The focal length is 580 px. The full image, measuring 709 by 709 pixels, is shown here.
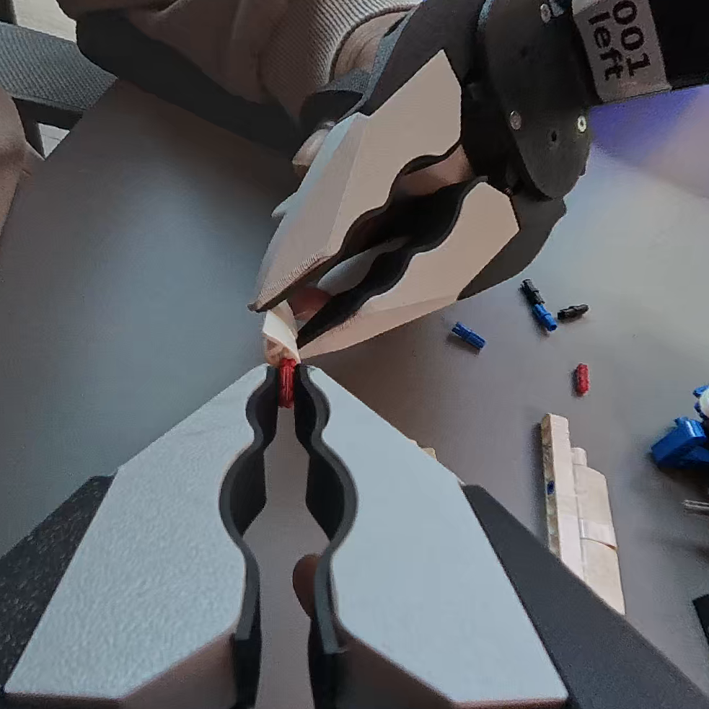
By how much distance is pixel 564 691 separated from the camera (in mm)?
63

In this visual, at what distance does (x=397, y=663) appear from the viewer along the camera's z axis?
64 mm

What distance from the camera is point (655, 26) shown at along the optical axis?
0.692 feet

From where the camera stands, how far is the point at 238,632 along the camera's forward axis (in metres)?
0.066

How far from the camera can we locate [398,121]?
0.186 meters

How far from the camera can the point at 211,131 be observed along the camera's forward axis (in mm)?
329

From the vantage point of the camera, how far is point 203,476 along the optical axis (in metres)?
0.092

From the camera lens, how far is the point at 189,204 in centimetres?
28.5

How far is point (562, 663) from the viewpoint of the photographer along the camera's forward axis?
6.7 cm
